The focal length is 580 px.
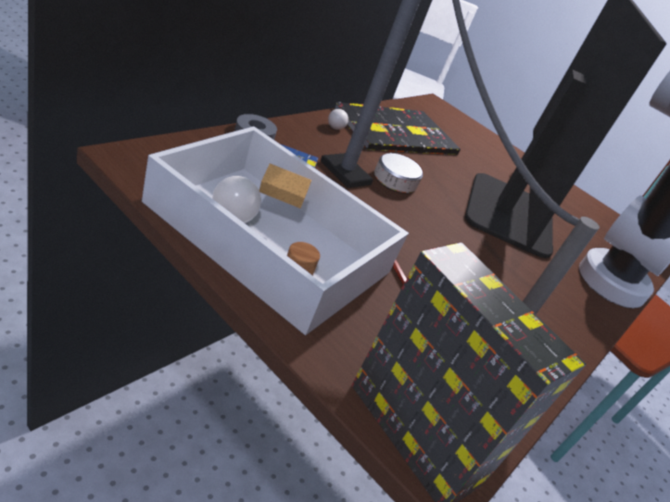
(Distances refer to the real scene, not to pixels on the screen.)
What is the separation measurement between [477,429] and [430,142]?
806 millimetres

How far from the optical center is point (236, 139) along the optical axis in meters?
0.868

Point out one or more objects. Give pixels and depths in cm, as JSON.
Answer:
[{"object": "ball", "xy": [337, 119], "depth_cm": 112.9}, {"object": "box", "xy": [461, 372], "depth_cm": 52.3}, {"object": "book", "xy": [401, 131], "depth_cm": 121.6}]

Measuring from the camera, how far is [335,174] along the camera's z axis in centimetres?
100.8

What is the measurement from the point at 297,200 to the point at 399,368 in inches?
12.21

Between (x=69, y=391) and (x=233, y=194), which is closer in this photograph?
(x=233, y=194)

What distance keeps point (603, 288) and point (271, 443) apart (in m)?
0.969

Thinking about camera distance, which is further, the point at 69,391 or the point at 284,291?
the point at 69,391

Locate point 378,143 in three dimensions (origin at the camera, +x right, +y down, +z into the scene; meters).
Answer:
(0.086, -0.213, 1.135)

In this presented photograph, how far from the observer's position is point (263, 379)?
5.622ft

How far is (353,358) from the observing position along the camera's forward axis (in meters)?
0.692

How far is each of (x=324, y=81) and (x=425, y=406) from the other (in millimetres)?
958

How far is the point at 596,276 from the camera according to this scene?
97.8 centimetres

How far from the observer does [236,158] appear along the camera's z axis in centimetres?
89.9

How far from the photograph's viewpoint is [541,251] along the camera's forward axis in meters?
1.016

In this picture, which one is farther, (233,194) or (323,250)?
(323,250)

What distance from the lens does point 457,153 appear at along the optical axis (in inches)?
49.01

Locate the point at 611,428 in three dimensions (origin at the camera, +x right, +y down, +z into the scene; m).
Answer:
(0.964, 0.620, 2.013)
